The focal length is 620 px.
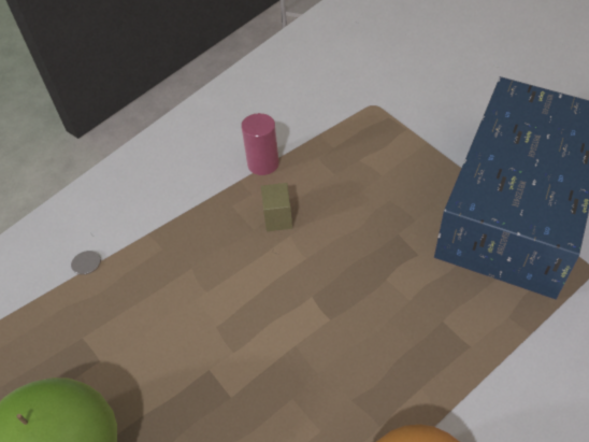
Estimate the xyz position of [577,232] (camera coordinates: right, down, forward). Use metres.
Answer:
(0.213, 0.009, 0.445)

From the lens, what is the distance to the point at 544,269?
1.516ft

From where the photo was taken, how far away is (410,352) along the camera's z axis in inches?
18.28

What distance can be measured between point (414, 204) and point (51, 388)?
32.3 cm

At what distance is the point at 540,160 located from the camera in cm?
49.2

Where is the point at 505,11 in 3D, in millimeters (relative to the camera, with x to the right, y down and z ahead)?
(263, -262, 738)

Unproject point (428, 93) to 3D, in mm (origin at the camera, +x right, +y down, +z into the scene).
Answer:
(144, -138, 648)

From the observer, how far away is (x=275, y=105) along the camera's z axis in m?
0.65

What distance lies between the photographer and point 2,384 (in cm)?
47.1

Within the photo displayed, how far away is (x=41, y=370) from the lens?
18.73 inches

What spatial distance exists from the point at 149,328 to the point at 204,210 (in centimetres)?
12.0

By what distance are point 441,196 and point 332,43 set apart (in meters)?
0.26

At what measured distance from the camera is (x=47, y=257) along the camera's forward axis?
54.0 centimetres

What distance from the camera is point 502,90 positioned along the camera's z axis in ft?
1.80

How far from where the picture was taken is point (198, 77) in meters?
1.78
